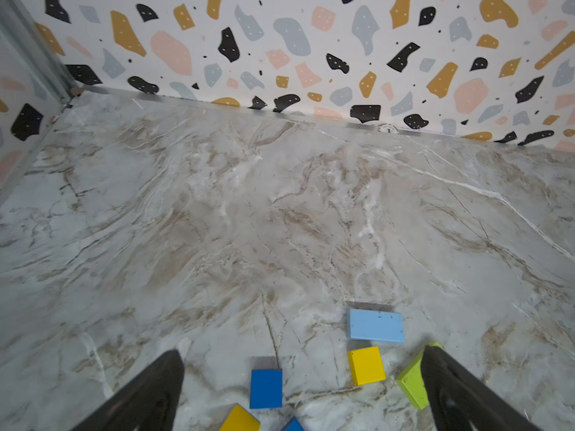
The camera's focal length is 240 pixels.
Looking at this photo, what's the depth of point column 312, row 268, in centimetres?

~30 cm.

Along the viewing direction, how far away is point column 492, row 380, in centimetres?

~25 cm.

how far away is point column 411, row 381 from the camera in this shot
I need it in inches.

~9 in.

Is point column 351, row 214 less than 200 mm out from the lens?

No.

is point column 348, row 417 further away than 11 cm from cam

Yes.

